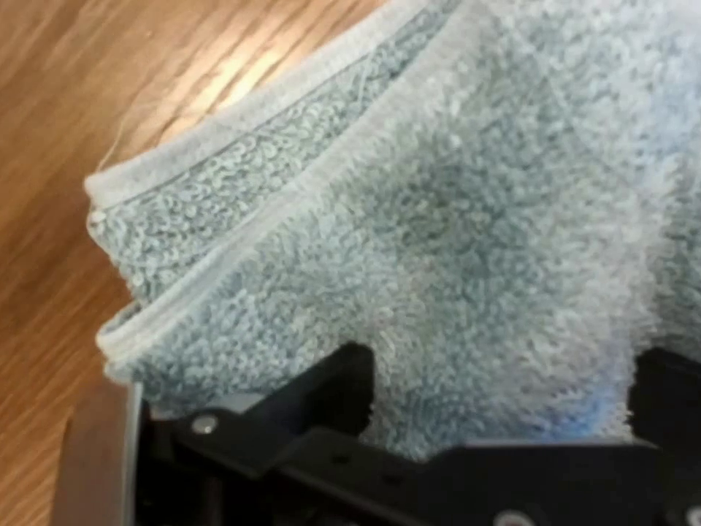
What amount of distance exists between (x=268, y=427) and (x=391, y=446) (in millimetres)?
27

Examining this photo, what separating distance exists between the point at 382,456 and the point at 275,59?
0.099 m

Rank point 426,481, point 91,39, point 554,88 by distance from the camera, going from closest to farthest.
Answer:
point 426,481 → point 554,88 → point 91,39

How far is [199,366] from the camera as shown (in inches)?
5.80

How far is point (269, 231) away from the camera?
14.2 cm

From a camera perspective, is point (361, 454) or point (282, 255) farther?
point (282, 255)

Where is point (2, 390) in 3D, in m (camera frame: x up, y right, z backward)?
(-0.037, -0.101, -0.166)

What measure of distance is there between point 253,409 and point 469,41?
3.82 inches

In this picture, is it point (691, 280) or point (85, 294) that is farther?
point (85, 294)

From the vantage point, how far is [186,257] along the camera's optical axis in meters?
0.147

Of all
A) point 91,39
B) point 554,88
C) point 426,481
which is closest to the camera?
point 426,481

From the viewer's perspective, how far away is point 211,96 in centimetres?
14.0

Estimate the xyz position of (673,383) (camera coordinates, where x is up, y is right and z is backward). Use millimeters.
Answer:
(-29, 79, -125)

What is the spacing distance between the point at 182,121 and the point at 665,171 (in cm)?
12.2

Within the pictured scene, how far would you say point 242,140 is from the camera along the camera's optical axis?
0.456ft

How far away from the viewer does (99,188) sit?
0.478 ft

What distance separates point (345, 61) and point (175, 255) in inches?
2.64

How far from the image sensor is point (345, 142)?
13.7 cm

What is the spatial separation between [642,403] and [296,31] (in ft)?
0.435

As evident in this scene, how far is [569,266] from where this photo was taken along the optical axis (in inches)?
5.14

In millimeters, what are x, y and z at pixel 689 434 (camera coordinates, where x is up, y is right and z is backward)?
(-40, 78, -118)

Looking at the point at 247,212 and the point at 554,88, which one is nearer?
the point at 554,88

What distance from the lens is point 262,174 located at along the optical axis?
5.56 inches
